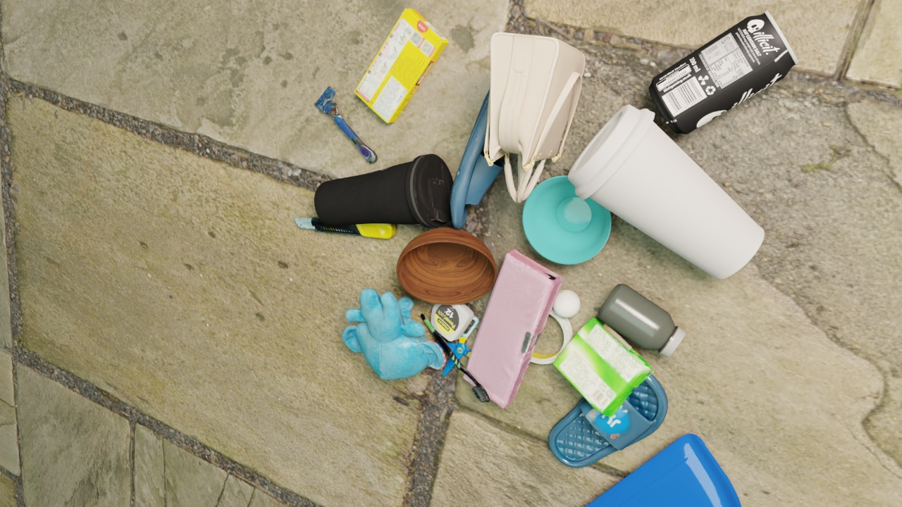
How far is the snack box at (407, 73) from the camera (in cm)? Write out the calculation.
Opposite edges: (428, 21), (370, 108)
True size parallel to the image plane ~ 15.5 cm
Apparent size = sqrt((428 - 370)**2 + (108 - 21)**2) = 105 px
Focal length ~ 650 px
Distance from the camera = focal length * true size / apparent size = 650 * 15.5 / 105 = 96.0 cm
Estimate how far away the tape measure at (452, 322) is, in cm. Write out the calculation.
Opposite edges: (429, 317), (475, 317)
True size parallel to the image plane ~ 7.2 cm
Apparent size = 475 - 429 = 46 px
Distance from the camera = focal length * true size / apparent size = 650 * 7.2 / 46 = 101.7 cm
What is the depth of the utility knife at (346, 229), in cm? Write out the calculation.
Opposite edges: (296, 224), (396, 232)
True size parallel to the image plane ~ 16.7 cm
Apparent size = sqrt((396 - 296)**2 + (232 - 224)**2) = 100 px
Distance from the camera = focal length * true size / apparent size = 650 * 16.7 / 100 = 108.5 cm
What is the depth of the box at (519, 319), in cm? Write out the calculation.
Opposite edges: (543, 266), (490, 400)
True size parallel to the image plane ~ 21.4 cm
Apparent size = sqrt((543 - 490)**2 + (400 - 266)**2) = 144 px
Distance from the camera = focal length * true size / apparent size = 650 * 21.4 / 144 = 96.6 cm
